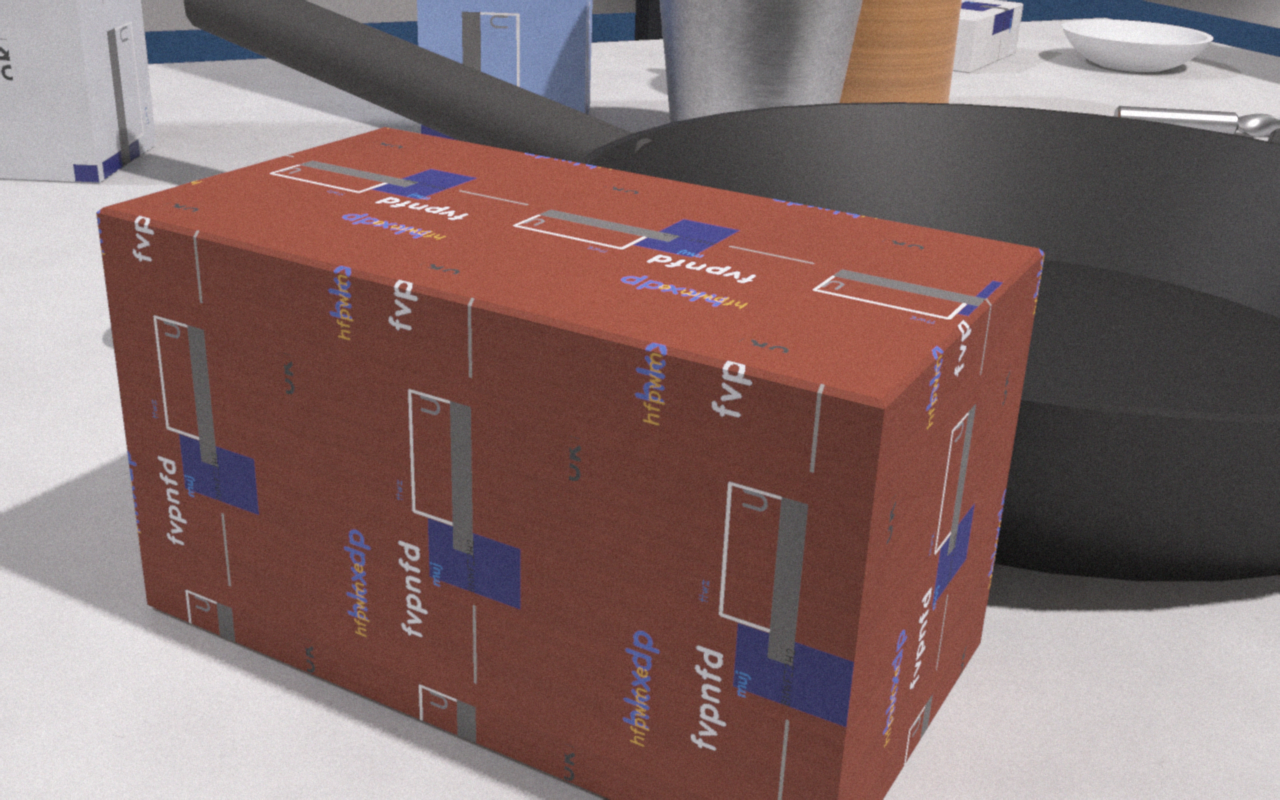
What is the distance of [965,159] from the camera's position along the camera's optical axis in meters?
0.438

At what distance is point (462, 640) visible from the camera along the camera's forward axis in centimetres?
20.5

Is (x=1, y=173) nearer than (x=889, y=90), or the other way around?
(x=1, y=173)

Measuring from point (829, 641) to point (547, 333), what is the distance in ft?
0.173

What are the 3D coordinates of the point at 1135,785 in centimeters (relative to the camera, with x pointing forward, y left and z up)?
(21.0, -7.5, -5.9)

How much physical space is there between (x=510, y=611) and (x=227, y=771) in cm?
5.0

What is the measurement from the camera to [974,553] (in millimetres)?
219

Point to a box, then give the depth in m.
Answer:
[575, 454], 0.182 m

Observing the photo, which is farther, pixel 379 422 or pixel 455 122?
pixel 455 122

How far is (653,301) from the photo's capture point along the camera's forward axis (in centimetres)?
18.4

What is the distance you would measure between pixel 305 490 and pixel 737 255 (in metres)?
0.075

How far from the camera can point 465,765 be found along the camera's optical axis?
8.20 inches

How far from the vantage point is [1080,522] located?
9.87 inches

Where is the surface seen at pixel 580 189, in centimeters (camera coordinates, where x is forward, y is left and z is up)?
(23.2, 1.0, 3.5)

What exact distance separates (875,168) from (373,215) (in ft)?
0.826

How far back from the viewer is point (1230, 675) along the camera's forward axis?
9.32 inches

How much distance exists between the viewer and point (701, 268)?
7.76 inches

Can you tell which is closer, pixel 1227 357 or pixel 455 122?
pixel 1227 357
